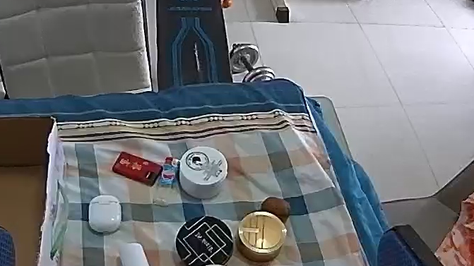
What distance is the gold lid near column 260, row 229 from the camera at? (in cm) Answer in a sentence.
The distance between the lens and the gold lid near column 260, row 229 is 55.4 cm.
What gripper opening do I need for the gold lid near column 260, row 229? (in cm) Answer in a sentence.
The breadth of the gold lid near column 260, row 229 is about 6.5 cm.
